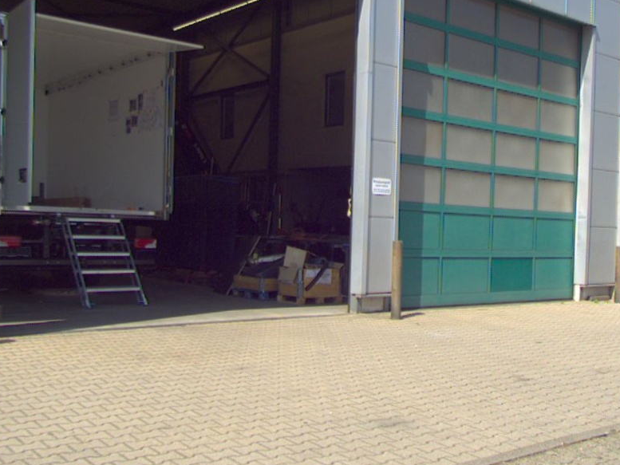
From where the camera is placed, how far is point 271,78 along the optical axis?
23042 mm

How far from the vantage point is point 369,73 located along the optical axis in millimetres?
10541

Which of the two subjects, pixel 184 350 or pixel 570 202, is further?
pixel 570 202

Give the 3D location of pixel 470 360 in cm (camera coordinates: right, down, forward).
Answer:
(160, 123, 780)

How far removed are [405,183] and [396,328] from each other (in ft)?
8.15

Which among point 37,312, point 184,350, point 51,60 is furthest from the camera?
point 51,60

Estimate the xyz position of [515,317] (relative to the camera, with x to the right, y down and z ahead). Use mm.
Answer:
(2949, 1175, 11177)

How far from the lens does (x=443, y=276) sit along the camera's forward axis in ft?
38.9

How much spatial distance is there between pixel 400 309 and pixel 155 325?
326 cm

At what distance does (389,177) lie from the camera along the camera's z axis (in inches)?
425

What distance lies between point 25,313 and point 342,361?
4572mm

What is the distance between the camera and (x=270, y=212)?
22901mm

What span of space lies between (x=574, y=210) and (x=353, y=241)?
5.29 m

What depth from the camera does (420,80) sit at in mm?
11477

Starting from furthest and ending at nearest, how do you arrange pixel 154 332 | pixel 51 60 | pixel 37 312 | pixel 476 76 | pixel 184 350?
pixel 51 60 → pixel 476 76 → pixel 37 312 → pixel 154 332 → pixel 184 350

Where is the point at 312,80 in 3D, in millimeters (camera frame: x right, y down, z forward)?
(79, -4039, 21889)

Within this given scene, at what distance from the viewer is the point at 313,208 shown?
23.5m

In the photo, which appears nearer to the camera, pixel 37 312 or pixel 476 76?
pixel 37 312

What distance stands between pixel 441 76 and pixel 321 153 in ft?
32.7

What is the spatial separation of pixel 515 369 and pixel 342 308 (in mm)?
4310

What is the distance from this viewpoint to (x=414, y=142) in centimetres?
1143

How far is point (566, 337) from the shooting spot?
9.67m

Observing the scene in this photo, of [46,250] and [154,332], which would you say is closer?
[154,332]
